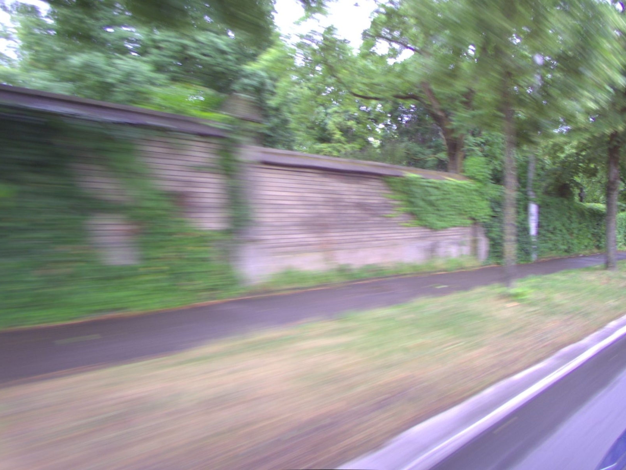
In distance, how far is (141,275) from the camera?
5.49 metres

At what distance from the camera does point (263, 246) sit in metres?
6.68

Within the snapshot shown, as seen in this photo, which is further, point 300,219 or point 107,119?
point 300,219

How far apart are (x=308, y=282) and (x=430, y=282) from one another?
281cm

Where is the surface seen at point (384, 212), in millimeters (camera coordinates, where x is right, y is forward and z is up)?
(1718, 9186, 527)

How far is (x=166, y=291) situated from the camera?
222 inches

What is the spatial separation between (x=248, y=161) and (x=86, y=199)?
2432mm

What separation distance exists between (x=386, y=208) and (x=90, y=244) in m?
6.22

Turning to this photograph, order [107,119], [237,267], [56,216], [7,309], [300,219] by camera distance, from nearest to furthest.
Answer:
[7,309] < [56,216] < [107,119] < [237,267] < [300,219]

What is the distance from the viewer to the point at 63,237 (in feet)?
16.3

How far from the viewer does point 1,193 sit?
4.64 meters

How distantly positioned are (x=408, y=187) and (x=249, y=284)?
16.3 feet

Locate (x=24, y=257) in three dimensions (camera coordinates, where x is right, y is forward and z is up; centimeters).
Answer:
(-332, 465, -25)

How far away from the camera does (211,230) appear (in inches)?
253

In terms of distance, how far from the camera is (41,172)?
4.89 meters

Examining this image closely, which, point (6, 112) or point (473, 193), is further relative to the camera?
point (473, 193)

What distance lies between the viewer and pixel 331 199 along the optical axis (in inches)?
316

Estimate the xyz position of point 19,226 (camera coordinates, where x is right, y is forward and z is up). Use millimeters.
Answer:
(-3386, 4667, 93)

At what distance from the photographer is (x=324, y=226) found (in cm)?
797

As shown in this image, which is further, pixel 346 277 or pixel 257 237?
pixel 346 277

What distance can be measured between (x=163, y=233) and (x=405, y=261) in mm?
5964

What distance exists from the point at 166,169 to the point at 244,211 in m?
1.33

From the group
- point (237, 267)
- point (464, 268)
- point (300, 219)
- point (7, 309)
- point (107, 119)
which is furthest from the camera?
point (464, 268)
